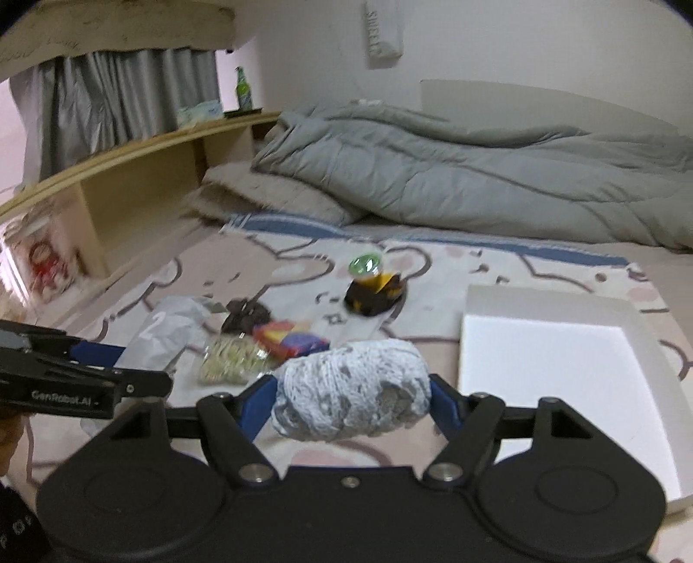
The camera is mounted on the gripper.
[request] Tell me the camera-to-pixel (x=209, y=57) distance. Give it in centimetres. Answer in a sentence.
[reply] In this image, the depth of pixel (x=209, y=57) is roughly 104.3 centimeters.
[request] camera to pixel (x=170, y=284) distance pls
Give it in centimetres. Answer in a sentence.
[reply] Along the camera's viewing axis, pixel (x=170, y=284) is 56.5 centimeters out.
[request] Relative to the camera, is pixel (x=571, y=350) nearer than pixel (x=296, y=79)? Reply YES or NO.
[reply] YES
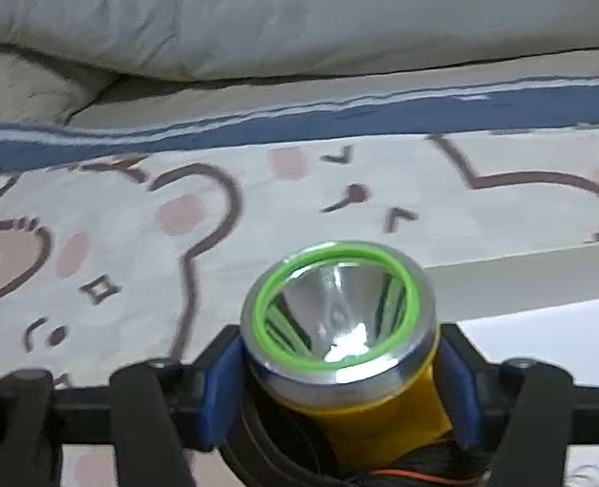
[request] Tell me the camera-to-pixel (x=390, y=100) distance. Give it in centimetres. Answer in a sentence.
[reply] In this image, the depth of pixel (x=390, y=100) is roughly 59.4 centimeters.
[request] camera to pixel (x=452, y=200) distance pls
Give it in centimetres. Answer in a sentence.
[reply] Along the camera's viewing axis, pixel (x=452, y=200) is 47.2 centimeters out.
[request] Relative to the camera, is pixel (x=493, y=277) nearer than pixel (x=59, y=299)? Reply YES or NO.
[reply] YES
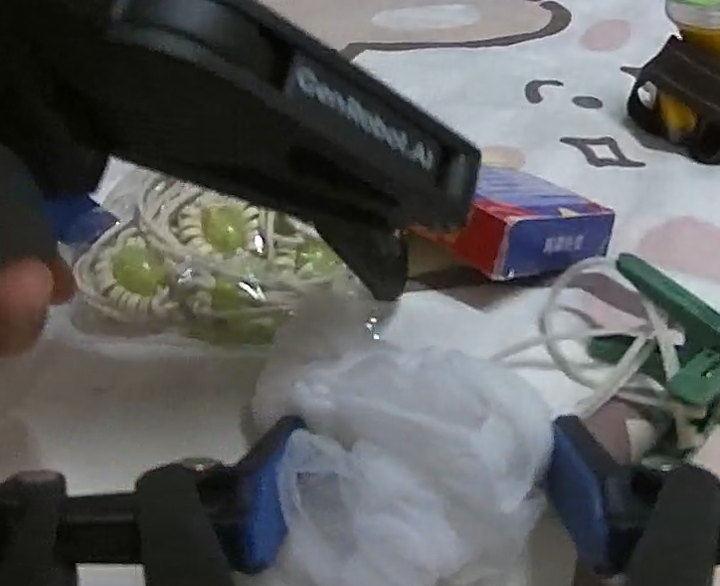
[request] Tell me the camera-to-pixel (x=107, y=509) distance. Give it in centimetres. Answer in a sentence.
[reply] In this image, the depth of pixel (x=107, y=509) is roughly 8.8 centimeters.
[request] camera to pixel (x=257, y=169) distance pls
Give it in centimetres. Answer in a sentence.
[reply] Along the camera's viewing axis, pixel (x=257, y=169) is 13.8 centimeters out.
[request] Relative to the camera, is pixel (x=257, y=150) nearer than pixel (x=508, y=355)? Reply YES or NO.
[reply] YES
